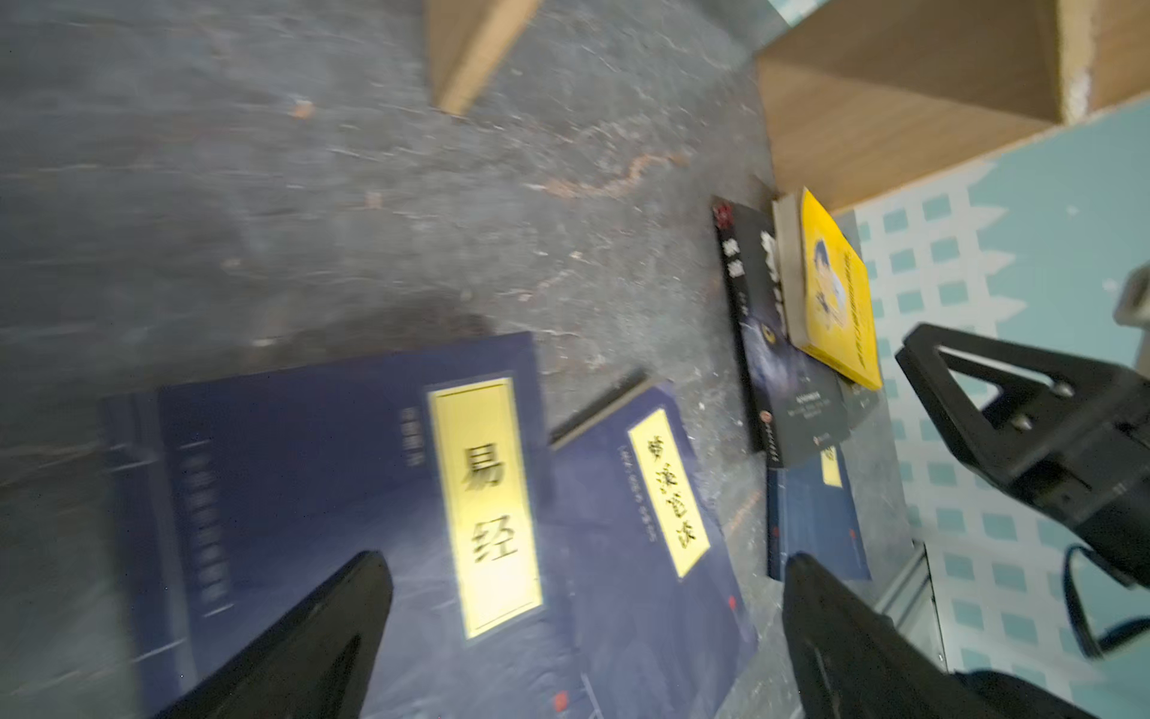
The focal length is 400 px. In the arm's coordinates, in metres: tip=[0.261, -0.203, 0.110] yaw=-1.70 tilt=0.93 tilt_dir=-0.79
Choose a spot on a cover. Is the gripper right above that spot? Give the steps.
Cover: pixel (273, 473)
Where the gripper would land: (445, 528)
Error right in the image ~ -0.056 m
Error up in the image ~ 0.021 m
Image right, in the arm's axes = (cos(yaw), sin(yaw)) = (cos(-1.70), sin(-1.70)) = (-0.129, -0.992)
Image up, in the arm's axes = (-sin(yaw), cos(yaw)) = (0.992, -0.129)
Move = error right * image right + error up * image up = -0.056 * (-0.129, -0.992) + 0.021 * (0.992, -0.129) = (0.028, 0.053) m
Target = tip + move = (0.261, -0.203) + (0.028, 0.053) = (0.289, -0.150) m
Distance to move = sqrt(0.028**2 + 0.053**2) = 0.060 m
Lined up (within 0.02 m)? 0.060 >= 0.02, so no
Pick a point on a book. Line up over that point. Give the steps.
Book: pixel (665, 630)
Where the gripper would land: (445, 528)
Error right in the image ~ 0.135 m
Error up in the image ~ -0.068 m
Image right, in the arm's axes = (cos(yaw), sin(yaw)) = (cos(-1.70), sin(-1.70)) = (-0.129, -0.992)
Image up, in the arm's axes = (-sin(yaw), cos(yaw)) = (0.992, -0.129)
Move = error right * image right + error up * image up = 0.135 * (-0.129, -0.992) + (-0.068) * (0.992, -0.129) = (-0.085, -0.125) m
Target = tip + move = (0.261, -0.203) + (-0.085, -0.125) = (0.176, -0.328) m
Distance to move = sqrt((-0.085)**2 + (-0.125)**2) = 0.151 m
Already lined up (within 0.02 m)? 0.151 >= 0.02, so no
